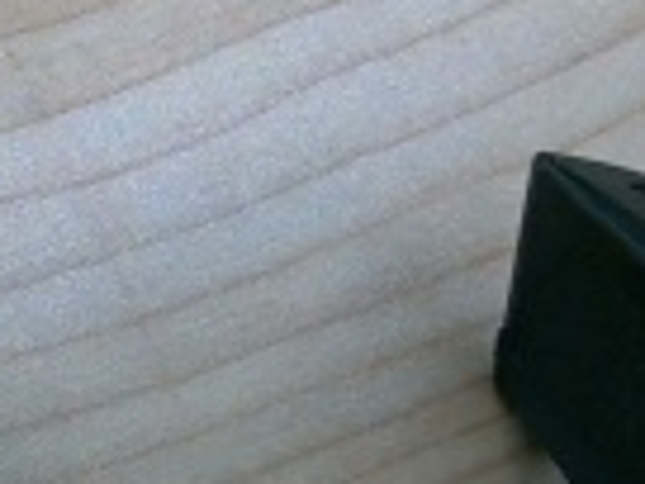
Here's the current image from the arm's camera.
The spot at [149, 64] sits 12.0 centimetres from the camera.
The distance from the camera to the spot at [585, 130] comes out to 12.7 centimetres.
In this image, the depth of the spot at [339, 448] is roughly 10.5 centimetres.
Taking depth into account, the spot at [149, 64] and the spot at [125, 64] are 0.3 centimetres apart.
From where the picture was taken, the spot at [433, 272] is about 11.6 centimetres away.
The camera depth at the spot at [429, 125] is 12.4 centimetres.
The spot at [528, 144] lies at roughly 12.5 centimetres from the camera.
